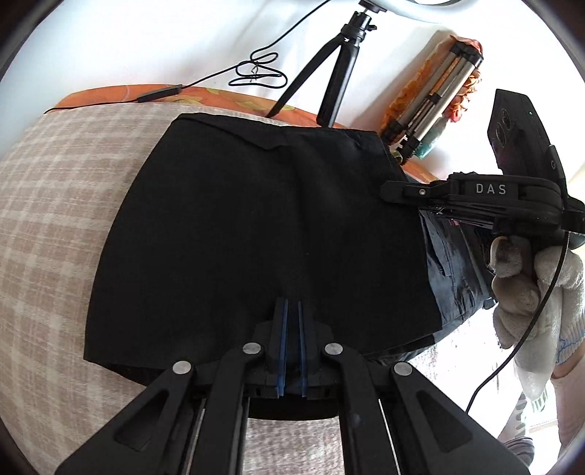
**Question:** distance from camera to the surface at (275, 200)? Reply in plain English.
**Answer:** The camera is separated from the surface at (275, 200) by 6in.

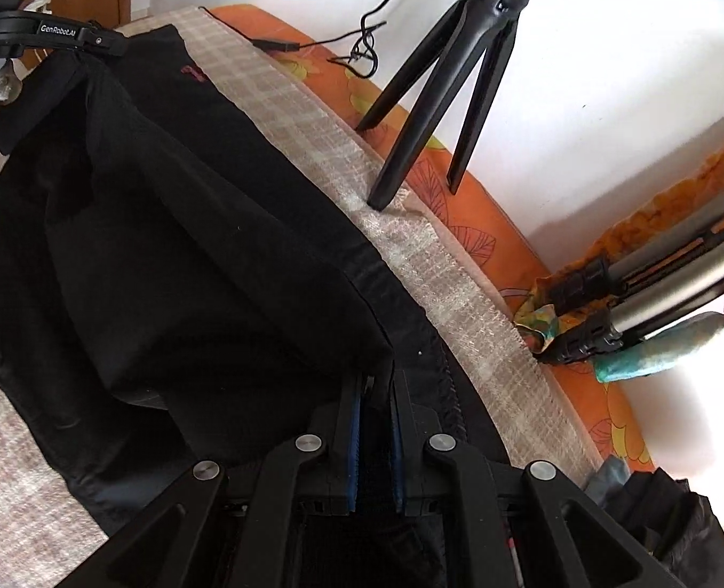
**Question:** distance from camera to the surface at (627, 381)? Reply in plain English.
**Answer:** The camera is separated from the surface at (627, 381) by 9in.

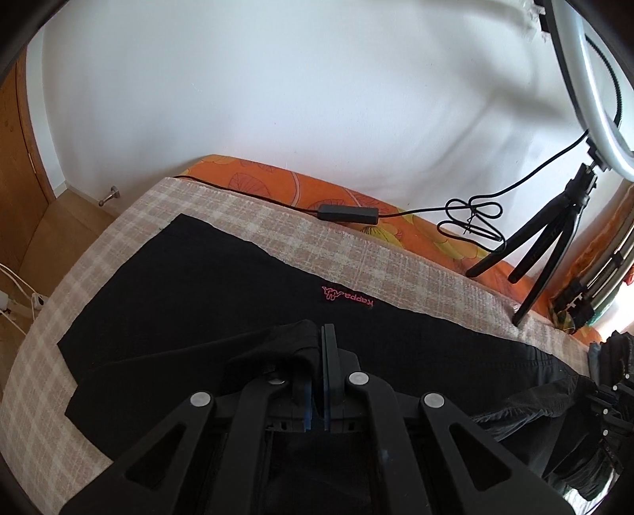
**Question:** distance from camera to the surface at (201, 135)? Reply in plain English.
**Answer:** The camera is separated from the surface at (201, 135) by 14in.

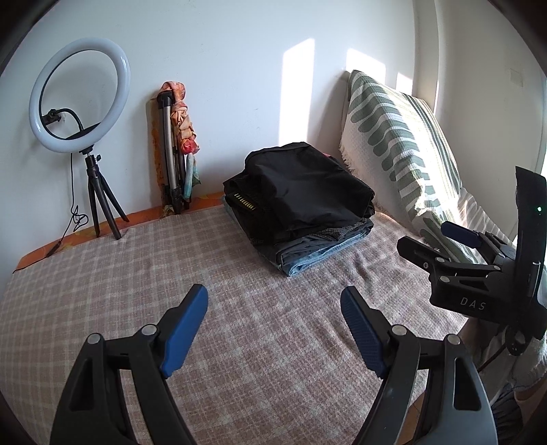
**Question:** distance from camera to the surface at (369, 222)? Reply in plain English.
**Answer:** The camera is separated from the surface at (369, 222) by 16in.

